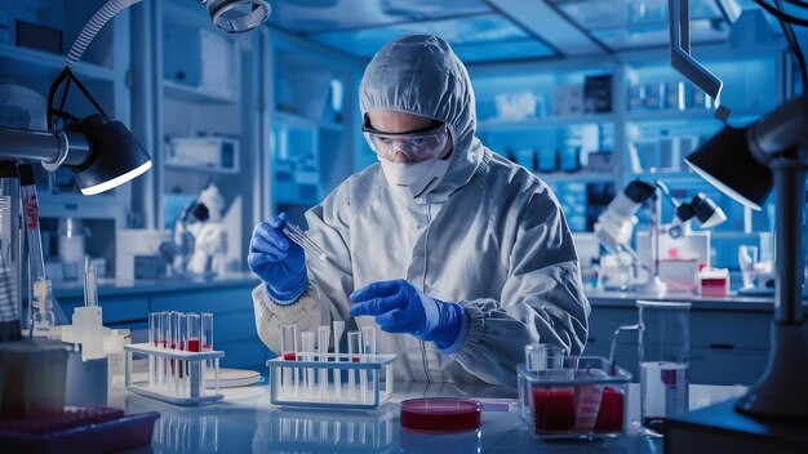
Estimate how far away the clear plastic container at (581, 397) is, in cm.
111.7
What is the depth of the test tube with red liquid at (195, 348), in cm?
139.0
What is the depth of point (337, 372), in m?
1.390
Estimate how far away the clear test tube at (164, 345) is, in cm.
143.2
